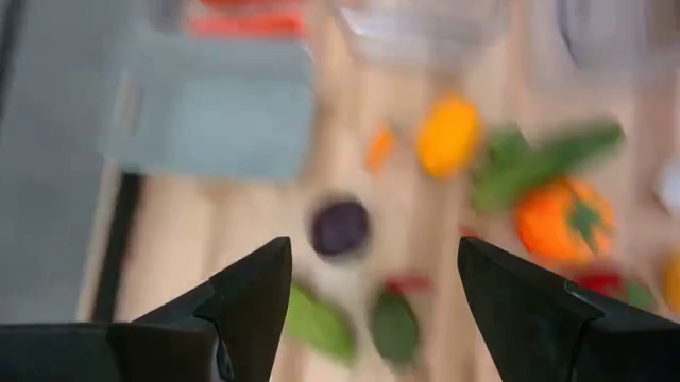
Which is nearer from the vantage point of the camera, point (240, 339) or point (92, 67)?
point (240, 339)

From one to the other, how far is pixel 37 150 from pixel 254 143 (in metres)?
0.290

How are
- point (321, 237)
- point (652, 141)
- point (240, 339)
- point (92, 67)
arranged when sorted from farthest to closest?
point (92, 67) → point (652, 141) → point (321, 237) → point (240, 339)

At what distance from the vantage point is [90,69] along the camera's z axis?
0.444 m

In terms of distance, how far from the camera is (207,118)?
410 millimetres

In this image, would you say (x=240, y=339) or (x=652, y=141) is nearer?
(x=240, y=339)

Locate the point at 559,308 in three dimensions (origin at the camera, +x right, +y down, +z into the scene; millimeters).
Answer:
(40, 21, 63)

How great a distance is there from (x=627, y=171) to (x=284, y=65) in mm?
377

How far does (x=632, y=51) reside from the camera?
1.202ft

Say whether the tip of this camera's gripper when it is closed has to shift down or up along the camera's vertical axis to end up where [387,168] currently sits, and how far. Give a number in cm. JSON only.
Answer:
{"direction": "up", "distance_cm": 4.8}

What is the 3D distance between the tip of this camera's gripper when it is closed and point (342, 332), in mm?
256

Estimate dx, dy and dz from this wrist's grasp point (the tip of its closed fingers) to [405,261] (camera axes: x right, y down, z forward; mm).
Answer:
(56, 52, 257)

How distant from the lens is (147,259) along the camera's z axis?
0.397m

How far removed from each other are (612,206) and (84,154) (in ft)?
1.998

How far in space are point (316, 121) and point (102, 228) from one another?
274 millimetres

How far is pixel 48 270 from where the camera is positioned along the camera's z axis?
0.412 meters

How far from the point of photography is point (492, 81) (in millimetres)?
379

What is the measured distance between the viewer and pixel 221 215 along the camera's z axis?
1.292 ft

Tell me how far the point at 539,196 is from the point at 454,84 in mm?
153

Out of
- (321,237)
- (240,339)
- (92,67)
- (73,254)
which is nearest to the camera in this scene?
(240,339)

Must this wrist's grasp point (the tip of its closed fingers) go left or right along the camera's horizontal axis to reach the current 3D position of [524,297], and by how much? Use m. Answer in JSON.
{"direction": "right", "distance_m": 0.029}

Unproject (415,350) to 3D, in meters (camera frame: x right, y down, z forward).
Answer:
(0.069, 0.148, 0.324)

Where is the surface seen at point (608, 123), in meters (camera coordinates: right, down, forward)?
(0.261, -0.070, 0.336)

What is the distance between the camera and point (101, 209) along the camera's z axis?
0.398 meters

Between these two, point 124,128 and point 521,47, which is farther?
point 521,47

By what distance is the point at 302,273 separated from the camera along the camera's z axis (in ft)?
1.236

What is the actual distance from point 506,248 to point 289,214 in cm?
23.5
